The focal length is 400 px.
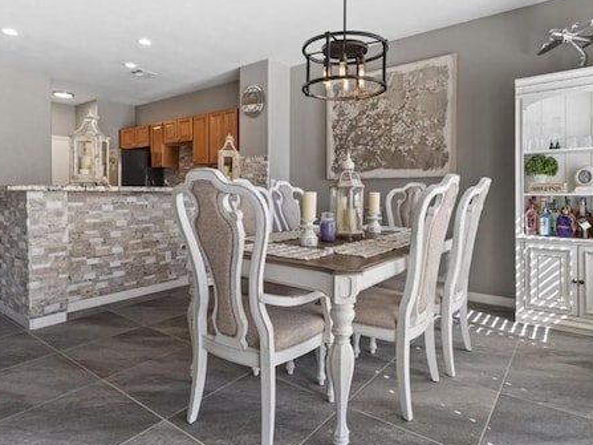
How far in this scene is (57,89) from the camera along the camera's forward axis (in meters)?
5.98

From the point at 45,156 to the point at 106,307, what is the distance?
10.1 feet

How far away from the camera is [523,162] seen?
299 cm

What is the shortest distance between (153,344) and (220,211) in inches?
63.0

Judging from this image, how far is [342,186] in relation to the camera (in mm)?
2344

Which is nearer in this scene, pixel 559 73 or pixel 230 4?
pixel 559 73

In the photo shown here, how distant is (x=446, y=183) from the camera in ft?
5.52

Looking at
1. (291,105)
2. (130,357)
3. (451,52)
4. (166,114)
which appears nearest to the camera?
(130,357)

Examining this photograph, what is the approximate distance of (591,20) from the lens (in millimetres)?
2693

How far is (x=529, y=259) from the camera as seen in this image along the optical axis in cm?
296

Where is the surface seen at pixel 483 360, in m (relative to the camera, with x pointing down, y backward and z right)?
(0.81, -2.39, 1.10)

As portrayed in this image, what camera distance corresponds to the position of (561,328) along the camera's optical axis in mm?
2860

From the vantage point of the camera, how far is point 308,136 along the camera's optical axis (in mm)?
4692

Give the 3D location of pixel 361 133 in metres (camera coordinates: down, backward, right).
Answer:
(-0.94, -4.18, 0.68)

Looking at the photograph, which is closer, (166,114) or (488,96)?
(488,96)

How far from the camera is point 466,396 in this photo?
198 cm

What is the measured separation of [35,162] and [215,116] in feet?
8.04

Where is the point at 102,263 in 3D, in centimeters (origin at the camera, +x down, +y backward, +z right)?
(35, -353, -169)

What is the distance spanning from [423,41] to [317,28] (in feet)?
3.37

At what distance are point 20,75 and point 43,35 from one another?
5.18 feet

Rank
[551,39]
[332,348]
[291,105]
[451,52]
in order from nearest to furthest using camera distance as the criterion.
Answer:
[332,348] → [551,39] → [451,52] → [291,105]

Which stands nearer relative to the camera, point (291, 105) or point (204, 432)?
point (204, 432)

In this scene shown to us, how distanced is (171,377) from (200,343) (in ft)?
2.04
